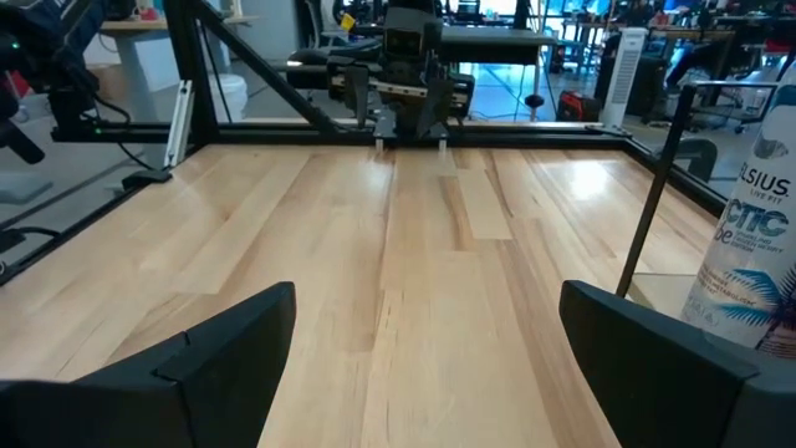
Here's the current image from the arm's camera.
Prompt: How far away along the pointing direction is the white can at (739, 306) from the gripper fingertips? A rough figure will do.
Response: ~3 inches

Prompt: Relative to the gripper, how far over to the left or right is the white can at (739, 306)? A rough figure will do.
Response: right 7 inches

Prompt: For alignment with the white can at (739, 306), how much vertical motion in the tool frame does the gripper need? A rough figure will do.
Response: down 2 inches

